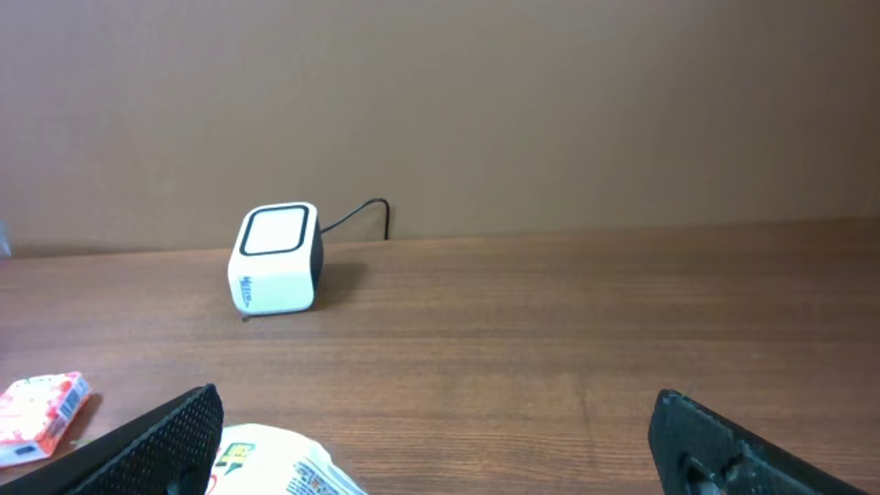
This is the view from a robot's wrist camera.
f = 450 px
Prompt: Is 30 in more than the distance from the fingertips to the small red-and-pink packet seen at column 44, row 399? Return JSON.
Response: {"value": true}

